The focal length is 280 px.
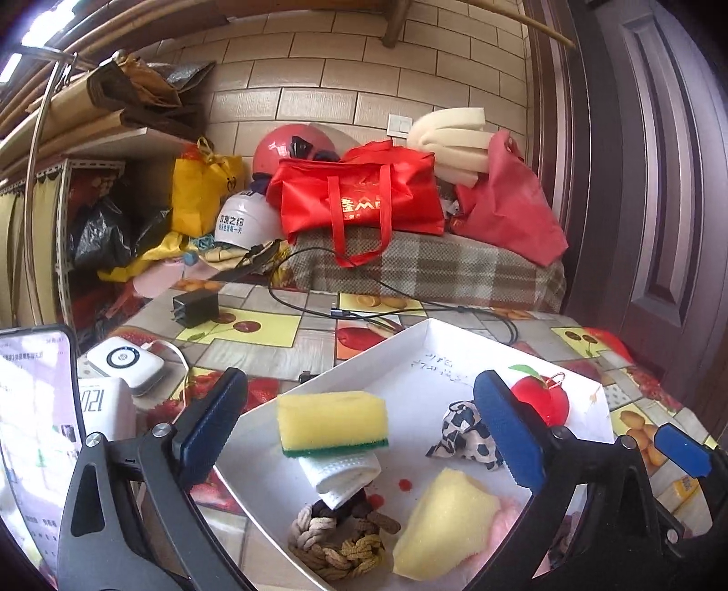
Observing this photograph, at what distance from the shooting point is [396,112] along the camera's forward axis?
2.638ft

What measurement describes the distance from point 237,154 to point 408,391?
0.94m

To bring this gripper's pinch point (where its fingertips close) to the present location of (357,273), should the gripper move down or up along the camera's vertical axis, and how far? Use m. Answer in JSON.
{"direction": "up", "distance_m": 0.089}

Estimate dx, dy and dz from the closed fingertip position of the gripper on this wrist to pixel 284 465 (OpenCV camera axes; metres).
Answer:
(-0.051, 0.080, 0.032)

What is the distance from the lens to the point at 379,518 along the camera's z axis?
117 millimetres

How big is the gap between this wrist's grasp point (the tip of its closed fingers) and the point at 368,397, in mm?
23

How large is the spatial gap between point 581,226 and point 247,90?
117.7 cm

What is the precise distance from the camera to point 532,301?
0.61 metres

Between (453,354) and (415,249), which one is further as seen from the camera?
(415,249)

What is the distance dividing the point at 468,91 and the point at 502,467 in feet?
3.69

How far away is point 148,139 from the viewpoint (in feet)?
1.50

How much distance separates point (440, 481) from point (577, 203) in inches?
33.62

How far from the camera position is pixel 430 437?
20.7cm

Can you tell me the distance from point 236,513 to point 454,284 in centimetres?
62.1

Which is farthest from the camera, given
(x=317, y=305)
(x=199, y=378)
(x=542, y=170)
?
(x=542, y=170)

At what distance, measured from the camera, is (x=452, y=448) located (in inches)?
6.78

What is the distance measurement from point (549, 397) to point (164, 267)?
2.752 feet

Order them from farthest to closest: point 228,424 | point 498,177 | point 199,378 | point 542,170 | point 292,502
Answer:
1. point 542,170
2. point 498,177
3. point 199,378
4. point 292,502
5. point 228,424

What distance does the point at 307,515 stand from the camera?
0.12 metres

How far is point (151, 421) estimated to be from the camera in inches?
6.66

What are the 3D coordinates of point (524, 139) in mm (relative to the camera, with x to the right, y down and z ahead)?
(647, -622, 825)

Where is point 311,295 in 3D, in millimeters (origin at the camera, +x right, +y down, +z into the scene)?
(-85, -4, 496)

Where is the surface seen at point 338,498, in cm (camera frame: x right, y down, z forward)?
(-1.1, 10.7, 12.1)

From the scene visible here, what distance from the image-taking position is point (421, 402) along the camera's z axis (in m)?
0.25

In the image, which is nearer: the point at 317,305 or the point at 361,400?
the point at 361,400

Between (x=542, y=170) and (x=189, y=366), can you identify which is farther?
(x=542, y=170)

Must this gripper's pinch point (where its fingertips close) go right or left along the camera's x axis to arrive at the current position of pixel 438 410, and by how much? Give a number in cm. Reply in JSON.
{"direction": "right", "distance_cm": 7.4}
